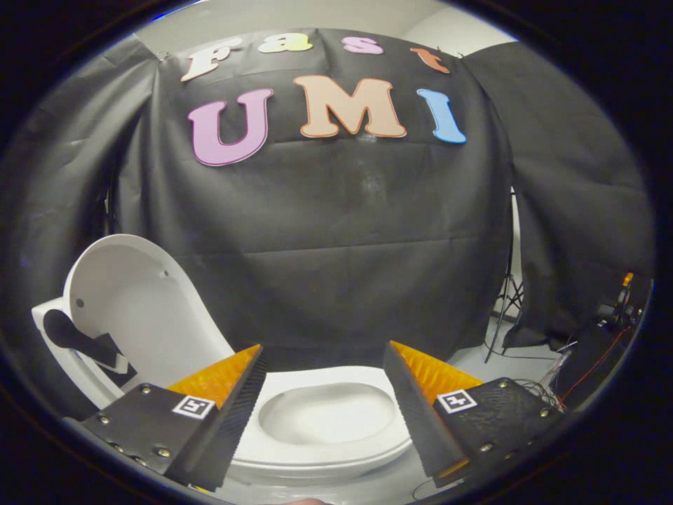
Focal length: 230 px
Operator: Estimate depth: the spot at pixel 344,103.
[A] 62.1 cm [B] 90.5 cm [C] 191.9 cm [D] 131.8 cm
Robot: A
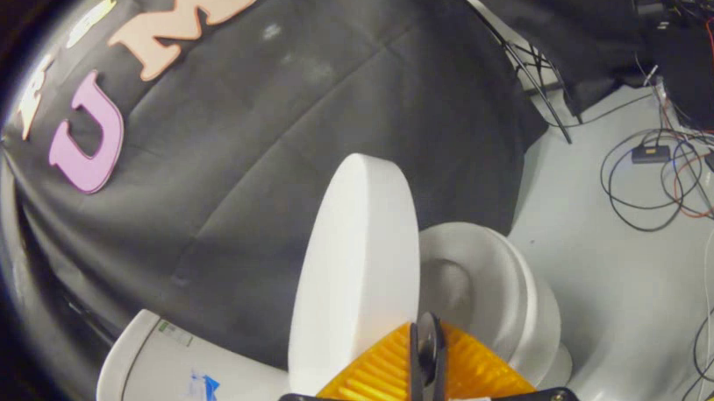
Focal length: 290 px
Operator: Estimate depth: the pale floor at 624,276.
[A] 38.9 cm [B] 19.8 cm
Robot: A
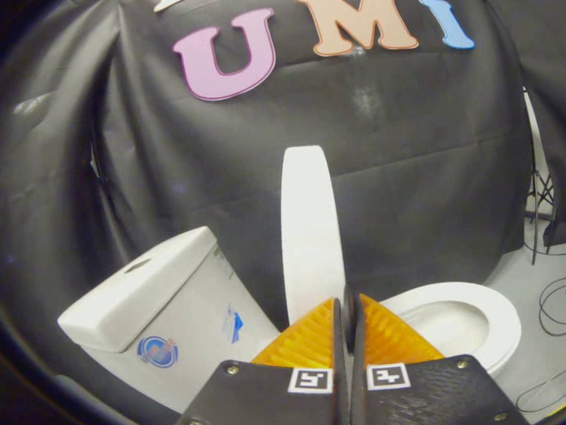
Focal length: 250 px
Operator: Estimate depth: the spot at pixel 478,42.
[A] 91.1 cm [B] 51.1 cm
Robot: B
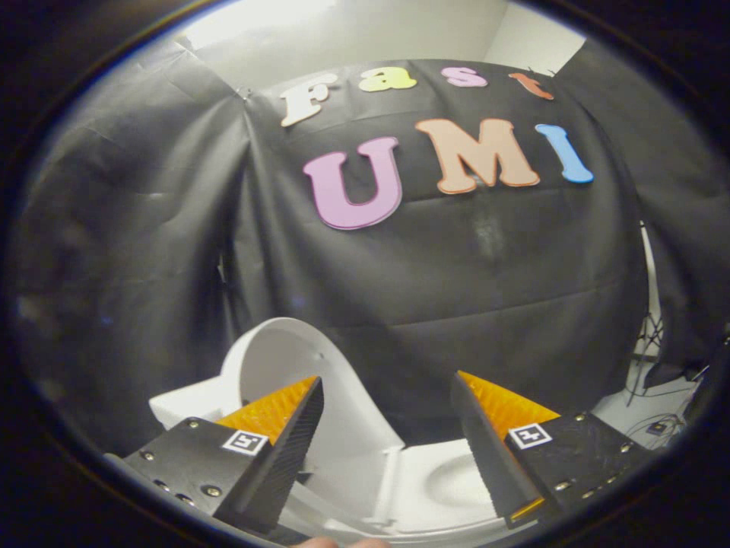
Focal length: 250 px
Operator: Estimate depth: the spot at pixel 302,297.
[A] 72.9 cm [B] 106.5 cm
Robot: A
